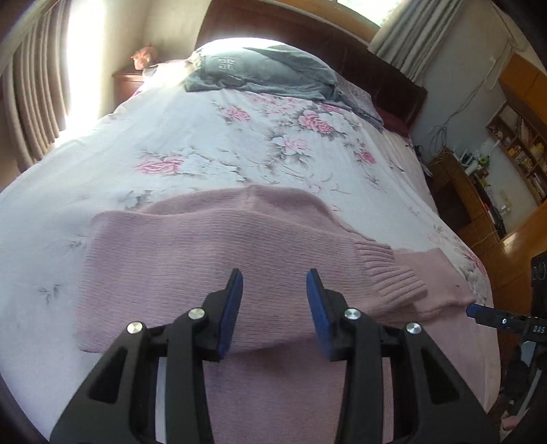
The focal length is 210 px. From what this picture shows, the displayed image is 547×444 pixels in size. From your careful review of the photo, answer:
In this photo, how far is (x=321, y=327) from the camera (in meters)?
0.081

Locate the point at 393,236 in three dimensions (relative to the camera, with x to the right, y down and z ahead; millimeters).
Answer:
(304, 30, 481)

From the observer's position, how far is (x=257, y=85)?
0.762m

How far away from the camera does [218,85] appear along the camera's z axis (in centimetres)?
66.7

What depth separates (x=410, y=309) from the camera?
196 mm

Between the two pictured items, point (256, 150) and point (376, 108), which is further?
point (376, 108)

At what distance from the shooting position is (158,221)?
0.173m

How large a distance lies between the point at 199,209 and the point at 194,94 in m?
0.615

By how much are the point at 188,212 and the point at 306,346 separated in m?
0.169

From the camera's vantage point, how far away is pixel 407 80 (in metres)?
1.122

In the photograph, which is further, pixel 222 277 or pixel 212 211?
pixel 212 211

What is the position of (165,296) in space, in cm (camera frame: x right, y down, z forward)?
(-7.8, 5.0, 12.8)

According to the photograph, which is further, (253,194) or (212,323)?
(253,194)

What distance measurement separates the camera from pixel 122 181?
0.267m

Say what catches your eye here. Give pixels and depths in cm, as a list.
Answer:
- floral bedspread (191,144): 45.2 cm
- pink knit sweater (211,259): 15.4 cm
- grey garment (259,73): 75.6 cm

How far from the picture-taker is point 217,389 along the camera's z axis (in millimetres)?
110

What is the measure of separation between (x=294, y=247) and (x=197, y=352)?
13.7cm

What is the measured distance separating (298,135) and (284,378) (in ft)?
2.305
